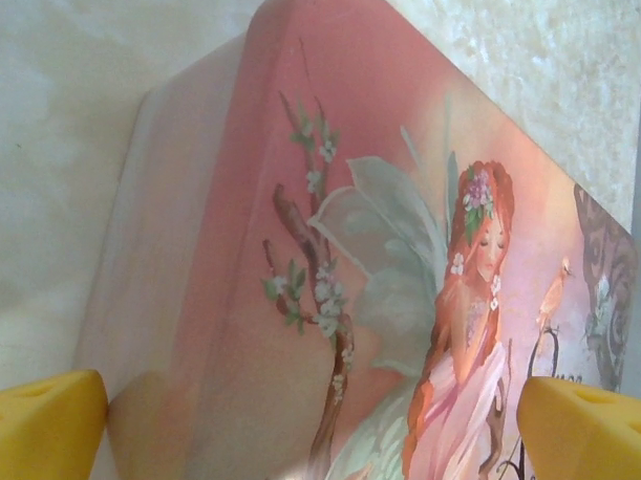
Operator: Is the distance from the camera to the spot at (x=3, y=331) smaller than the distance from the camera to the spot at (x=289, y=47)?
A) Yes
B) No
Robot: B
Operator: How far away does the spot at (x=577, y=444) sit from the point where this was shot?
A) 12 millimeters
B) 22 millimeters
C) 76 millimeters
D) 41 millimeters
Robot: C
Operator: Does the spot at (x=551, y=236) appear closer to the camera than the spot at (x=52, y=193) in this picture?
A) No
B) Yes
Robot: A
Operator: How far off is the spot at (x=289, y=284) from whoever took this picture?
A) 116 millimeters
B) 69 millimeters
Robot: B
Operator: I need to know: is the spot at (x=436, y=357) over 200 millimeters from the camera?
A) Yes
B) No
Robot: B
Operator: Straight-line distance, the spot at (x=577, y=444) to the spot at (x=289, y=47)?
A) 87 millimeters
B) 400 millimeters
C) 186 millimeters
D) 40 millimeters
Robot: A
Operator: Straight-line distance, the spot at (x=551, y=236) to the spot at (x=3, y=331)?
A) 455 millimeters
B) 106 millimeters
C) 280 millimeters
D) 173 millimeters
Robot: D
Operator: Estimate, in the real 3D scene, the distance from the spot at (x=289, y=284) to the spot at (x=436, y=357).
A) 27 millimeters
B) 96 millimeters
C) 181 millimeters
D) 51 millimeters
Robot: D
